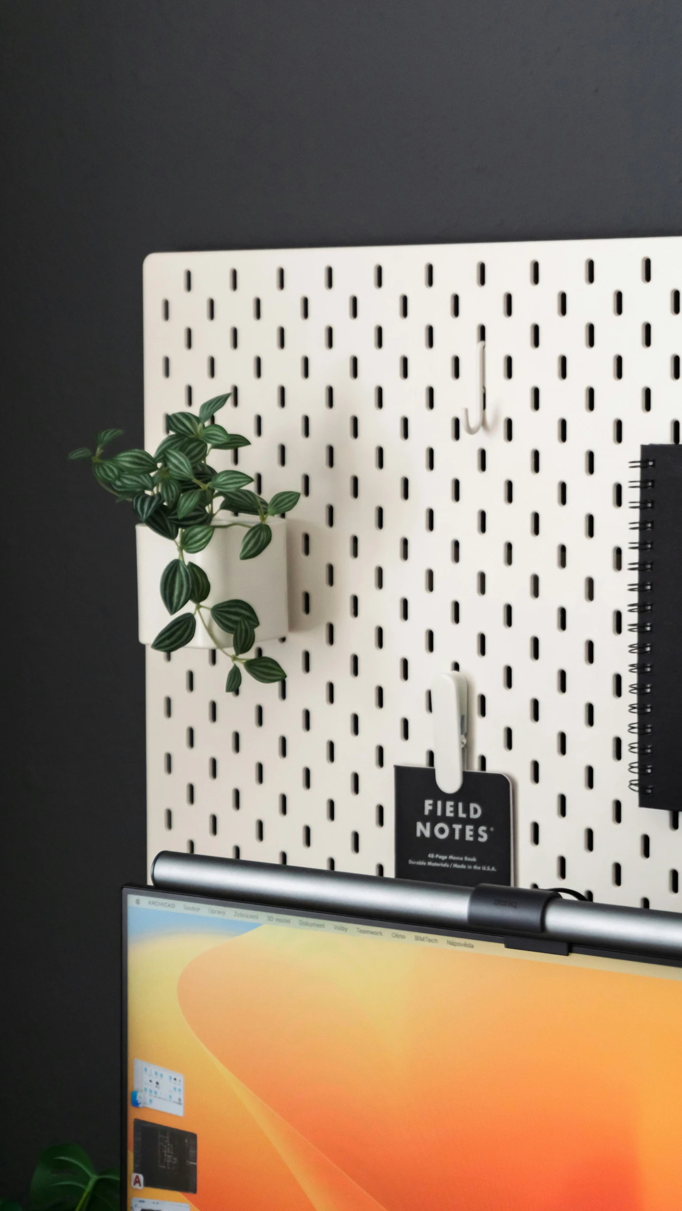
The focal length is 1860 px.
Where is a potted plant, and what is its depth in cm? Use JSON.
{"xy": [205, 538], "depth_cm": 128.1}
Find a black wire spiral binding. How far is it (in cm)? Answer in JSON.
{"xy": [642, 630], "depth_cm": 128.0}
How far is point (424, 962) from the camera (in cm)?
111.2
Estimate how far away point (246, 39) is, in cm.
143.7
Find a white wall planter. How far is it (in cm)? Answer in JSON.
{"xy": [222, 579], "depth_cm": 132.1}
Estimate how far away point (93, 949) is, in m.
1.569
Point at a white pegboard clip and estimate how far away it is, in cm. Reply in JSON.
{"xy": [450, 729], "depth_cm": 135.0}
